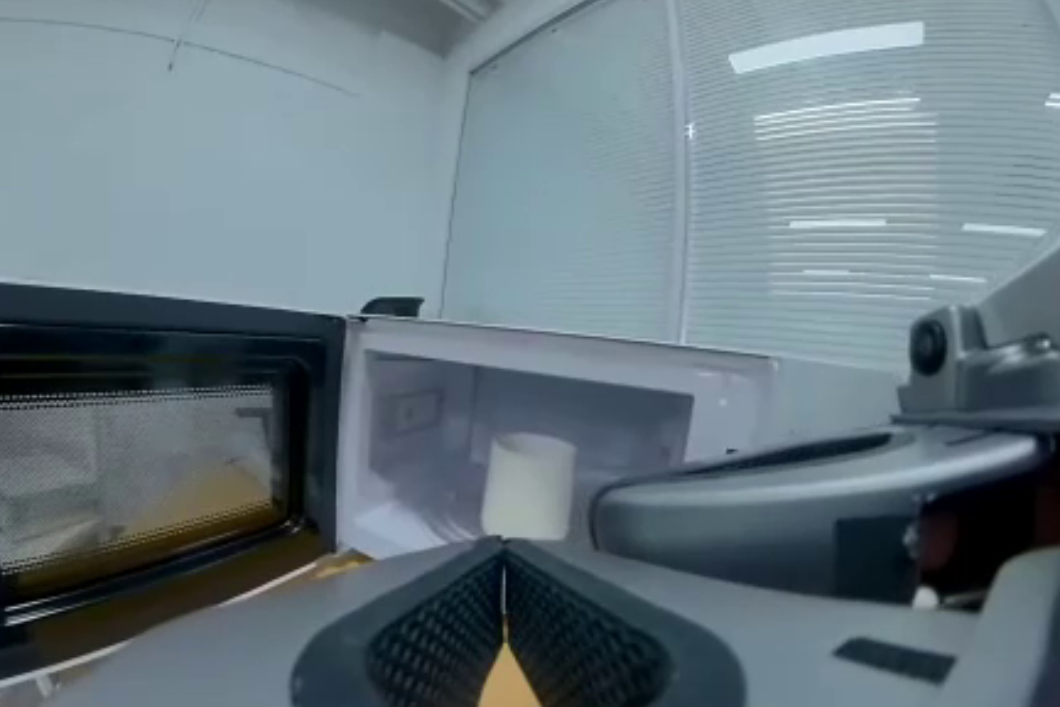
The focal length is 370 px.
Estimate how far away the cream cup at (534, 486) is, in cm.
34.8
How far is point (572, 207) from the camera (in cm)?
127.2
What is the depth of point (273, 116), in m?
1.444
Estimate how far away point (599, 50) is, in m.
1.165
